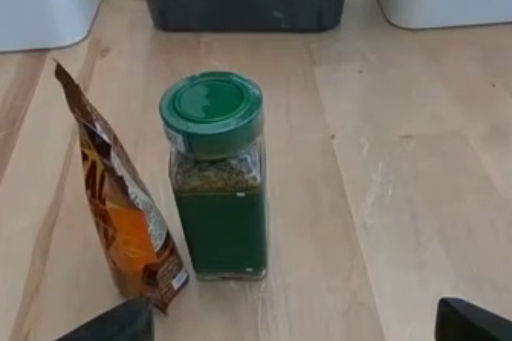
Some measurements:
[INFO] the orange-brown packet at pixel x=121, y=214 depth along approach from the fingertips: 11 cm.
[INFO] axial distance tip to the green-lidded jar at pixel x=213, y=176: 12 cm.
[INFO] lateral gap from the gripper to the orange-brown packet at pixel x=121, y=214: Left by 7 cm.
[INFO] the green-lidded jar at pixel x=213, y=176 left/right from fingers: Left by 3 cm.
